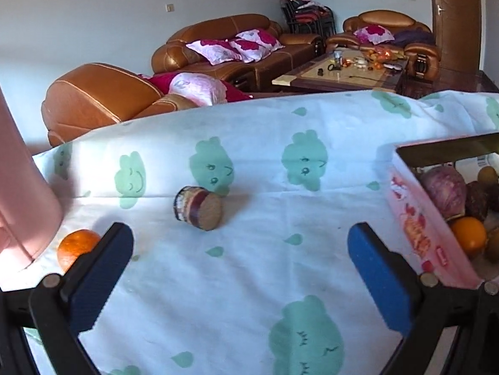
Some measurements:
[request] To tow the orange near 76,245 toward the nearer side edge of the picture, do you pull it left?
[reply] yes
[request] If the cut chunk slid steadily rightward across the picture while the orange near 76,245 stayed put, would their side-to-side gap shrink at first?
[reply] no
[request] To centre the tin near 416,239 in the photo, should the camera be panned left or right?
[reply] right
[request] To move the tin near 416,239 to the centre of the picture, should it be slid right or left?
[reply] left
